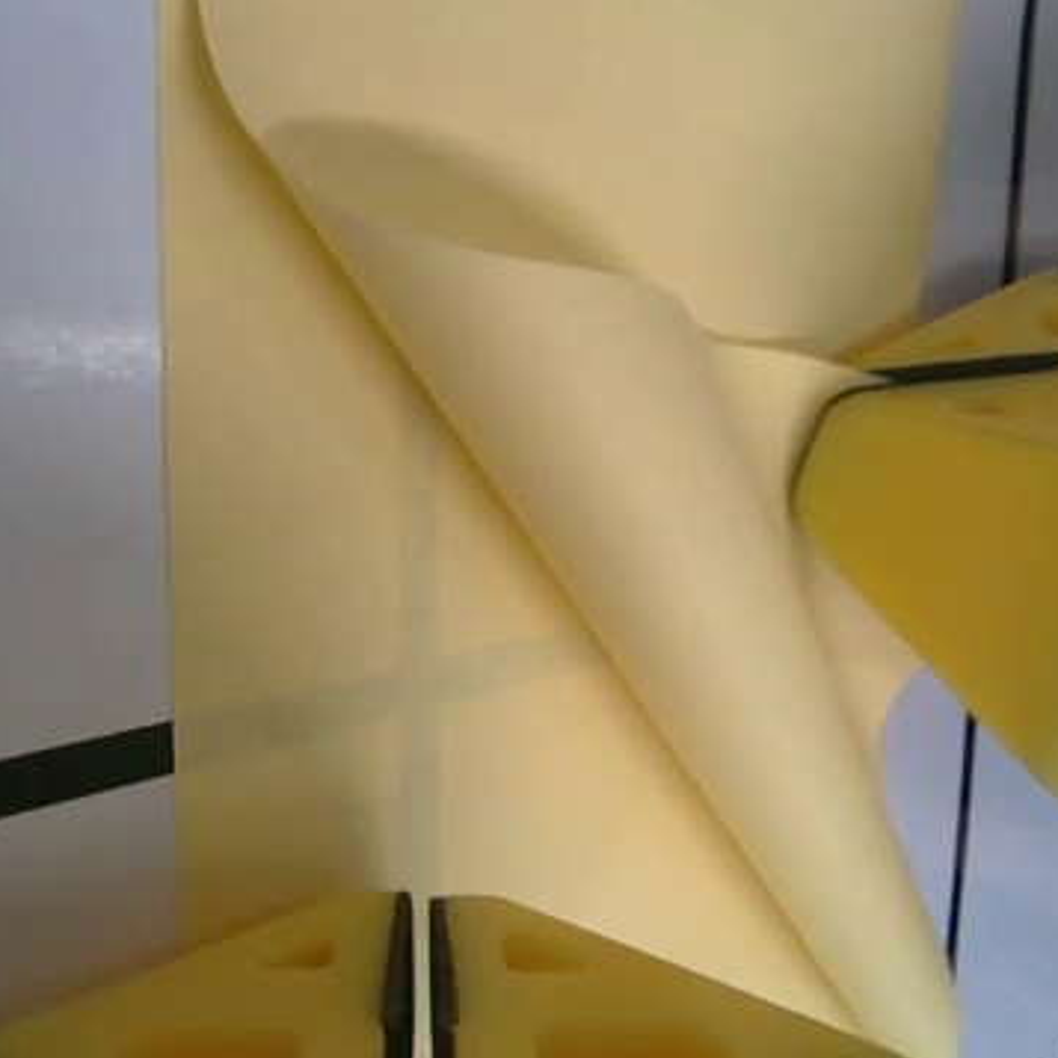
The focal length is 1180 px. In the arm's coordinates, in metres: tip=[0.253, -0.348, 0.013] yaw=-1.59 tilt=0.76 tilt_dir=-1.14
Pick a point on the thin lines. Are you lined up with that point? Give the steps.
Thin lines: pixel (354, 691)
Where the gripper would land, going straight down: (372, 916)
Error right in the picture ≈ -0.002 m
Error up in the picture ≈ 0.020 m
Picture right, in the arm's axes = (cos(yaw), sin(yaw)) = (cos(-1.59), sin(-1.59)) = (-0.019, -1.000)
Picture up, in the arm's axes = (-sin(yaw), cos(yaw)) = (1.000, -0.019)
Move = error right × picture right + error up × picture up = -0.002 × (-0.019, -1.000) + 0.020 × (1.000, -0.019) = (0.020, 0.002) m
New position = tip + move = (0.253, -0.348) + (0.020, 0.002) = (0.273, -0.346) m
Distance to move = √(0.020² + 0.002²) = 0.02010 m
Lined up (within 0.02 m)? 0.02010 ≥ 0.02, so no
